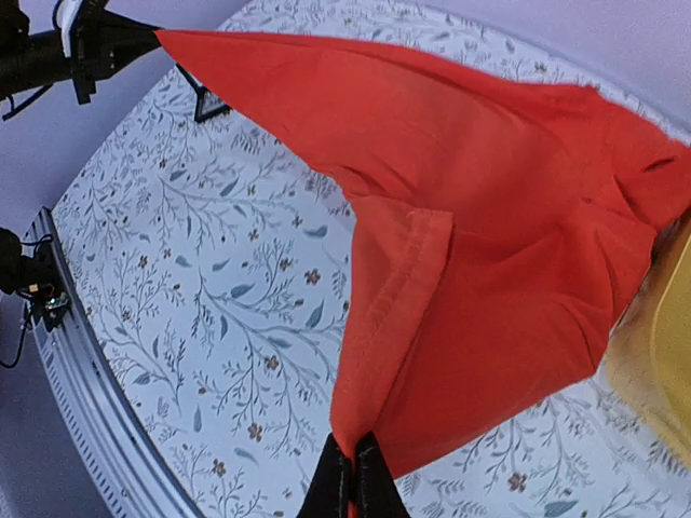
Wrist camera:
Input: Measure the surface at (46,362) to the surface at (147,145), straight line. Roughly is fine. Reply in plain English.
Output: The vector from the surface at (46,362) to the surface at (147,145) has a length of 0.40 meters.
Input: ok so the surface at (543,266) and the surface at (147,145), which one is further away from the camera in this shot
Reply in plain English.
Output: Of the surface at (543,266) and the surface at (147,145), the one sitting further away is the surface at (147,145).
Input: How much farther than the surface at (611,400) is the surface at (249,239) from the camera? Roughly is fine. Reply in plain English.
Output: The extra depth of the surface at (249,239) over the surface at (611,400) is 0.16 meters.
